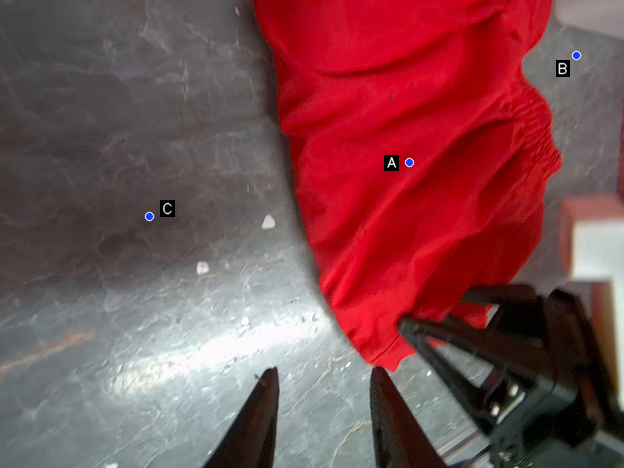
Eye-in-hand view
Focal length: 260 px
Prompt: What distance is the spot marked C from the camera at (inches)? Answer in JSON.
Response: {"answer_in": 6.0}

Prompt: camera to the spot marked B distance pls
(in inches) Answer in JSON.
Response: {"answer_in": 12.9}

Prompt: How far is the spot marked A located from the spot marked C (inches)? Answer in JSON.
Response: {"answer_in": 6.3}

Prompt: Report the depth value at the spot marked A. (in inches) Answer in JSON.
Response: {"answer_in": 6.7}

